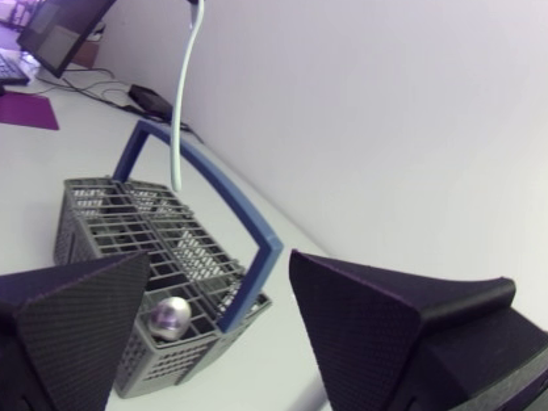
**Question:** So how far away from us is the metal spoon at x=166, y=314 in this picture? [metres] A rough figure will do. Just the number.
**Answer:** 0.19

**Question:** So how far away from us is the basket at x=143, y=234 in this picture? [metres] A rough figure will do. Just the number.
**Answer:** 0.27

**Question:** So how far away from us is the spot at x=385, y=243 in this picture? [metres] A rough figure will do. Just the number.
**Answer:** 0.73

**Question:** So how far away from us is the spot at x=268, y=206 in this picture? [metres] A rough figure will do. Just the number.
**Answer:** 0.88

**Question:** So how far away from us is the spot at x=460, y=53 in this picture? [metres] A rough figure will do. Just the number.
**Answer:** 0.58

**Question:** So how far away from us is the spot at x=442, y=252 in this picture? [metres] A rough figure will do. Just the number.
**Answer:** 0.64

